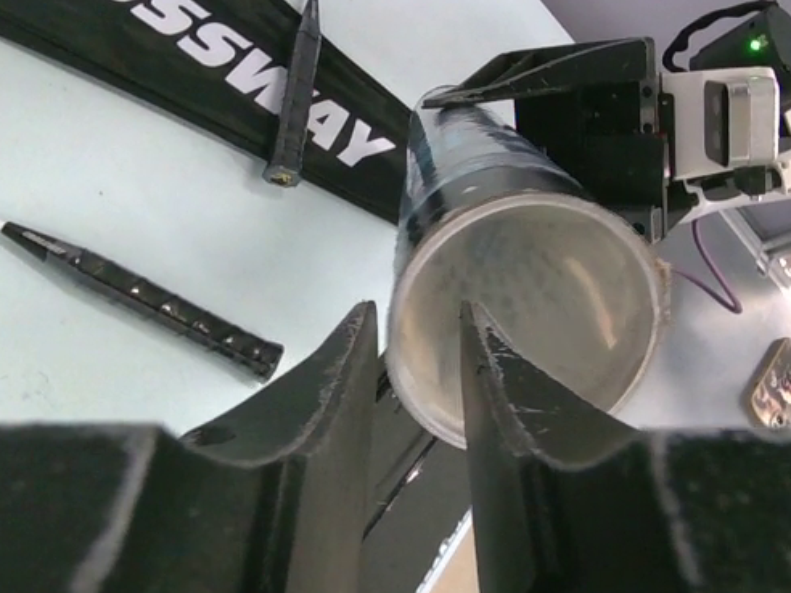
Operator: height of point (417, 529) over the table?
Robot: 0.000 metres
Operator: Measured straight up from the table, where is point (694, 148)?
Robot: 0.286 metres
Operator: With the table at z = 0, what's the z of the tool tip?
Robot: 0.343 metres
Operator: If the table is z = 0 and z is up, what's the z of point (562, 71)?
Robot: 0.262 metres
